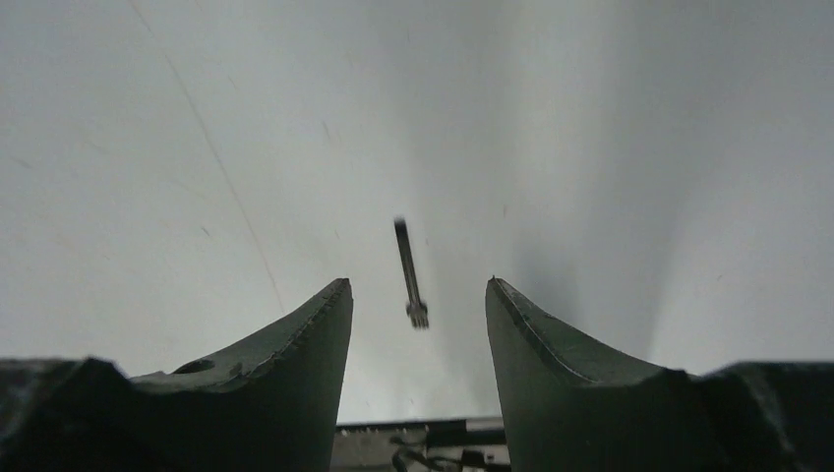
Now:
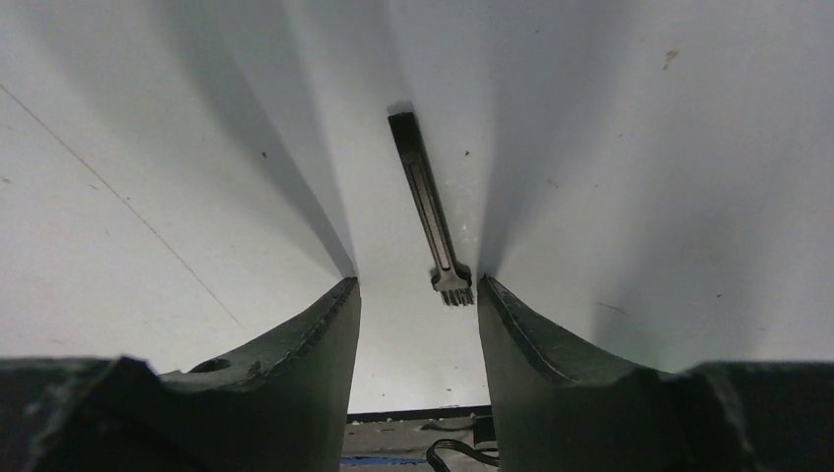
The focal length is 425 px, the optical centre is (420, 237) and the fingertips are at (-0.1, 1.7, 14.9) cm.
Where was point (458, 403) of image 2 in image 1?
[417, 415]
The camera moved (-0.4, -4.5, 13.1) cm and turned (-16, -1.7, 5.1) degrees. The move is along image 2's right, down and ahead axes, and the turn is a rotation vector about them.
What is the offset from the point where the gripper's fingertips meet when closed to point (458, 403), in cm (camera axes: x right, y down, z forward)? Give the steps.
Match in image 1: (417, 415)
Lens distortion: small
With the camera's turn undone = (417, 415) rotated by (16, 1.7, -5.1) degrees = (439, 286)
Parallax in y = 286 - 403 = -117 px
Pixels from centre = 286 - 237 = 49 px
Depth = (focal length * move down - pixels from centre * move ahead) / parallax = (425 * (-4.5) - 49 * 13.1) / (-117) = (-1912.5 - 641.9) / (-117) = -2554.4 / (-117) = 21.8 cm
Right of the camera = (x - centre x) * depth / focal length = (458 - 420) * 21.8 / 425 = 1.9 cm
Down from the camera = (y - centre y) * depth / focal length = (403 - 237) * 21.8 / 425 = 8.5 cm
Offset = (right, down, depth) - fingertips = (1.9, 8.5, 21.8) - (-0.1, 1.7, 14.9) = (2.0, 6.8, 6.9) cm
Would closing now pinch that exact spot? no
